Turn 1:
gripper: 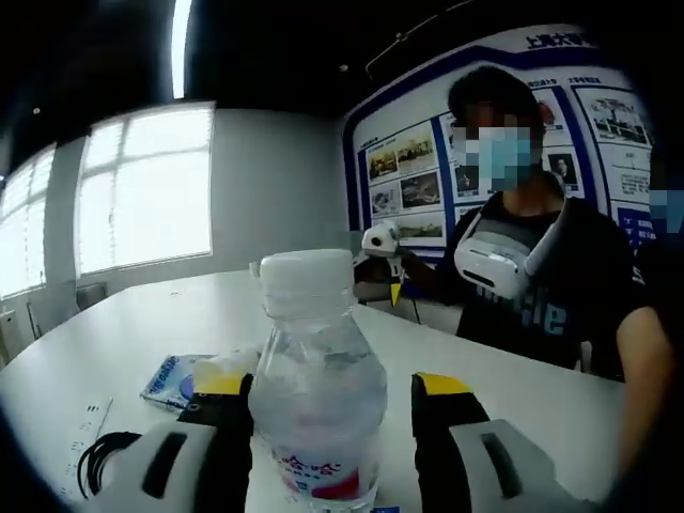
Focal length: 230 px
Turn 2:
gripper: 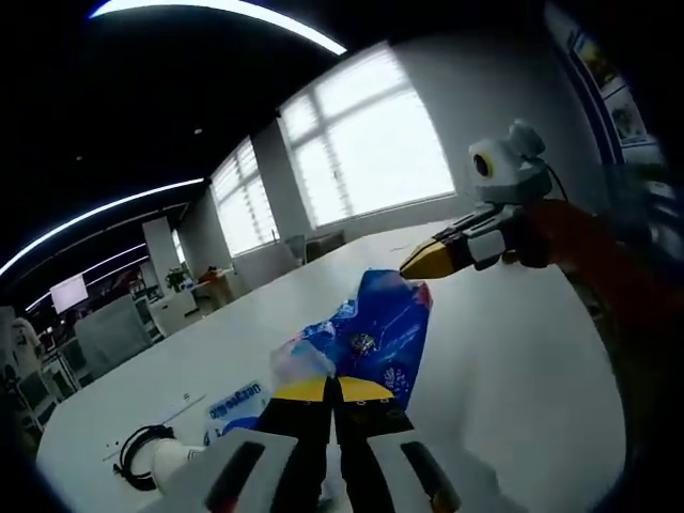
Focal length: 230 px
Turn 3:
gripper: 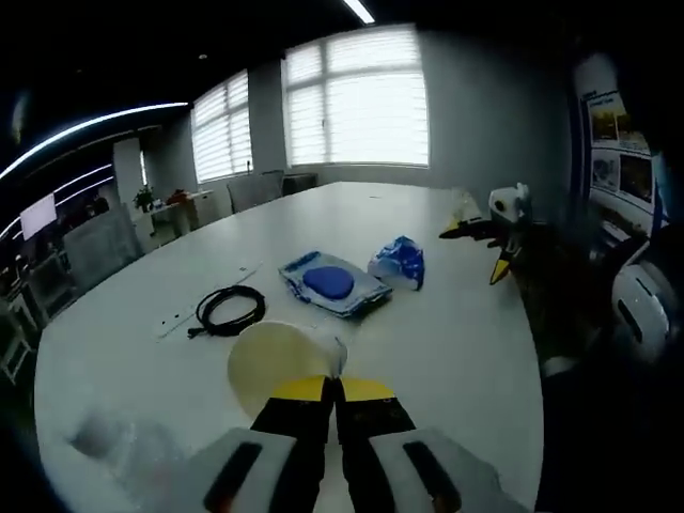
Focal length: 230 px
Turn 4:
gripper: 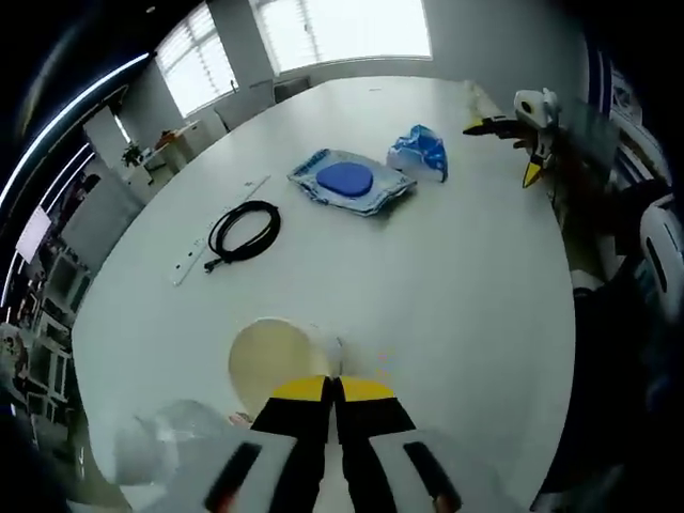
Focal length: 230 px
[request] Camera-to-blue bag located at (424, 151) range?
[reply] 0.34 meters
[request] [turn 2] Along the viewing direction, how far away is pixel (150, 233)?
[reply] 4.34 meters
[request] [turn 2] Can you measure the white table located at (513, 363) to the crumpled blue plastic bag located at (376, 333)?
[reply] 0.20 meters
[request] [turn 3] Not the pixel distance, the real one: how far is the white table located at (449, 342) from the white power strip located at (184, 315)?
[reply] 0.46 meters
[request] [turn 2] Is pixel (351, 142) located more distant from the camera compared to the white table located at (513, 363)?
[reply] yes
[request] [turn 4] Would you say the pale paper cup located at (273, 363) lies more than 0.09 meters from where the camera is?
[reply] yes
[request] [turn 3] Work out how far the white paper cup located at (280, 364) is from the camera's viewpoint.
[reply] 0.11 meters
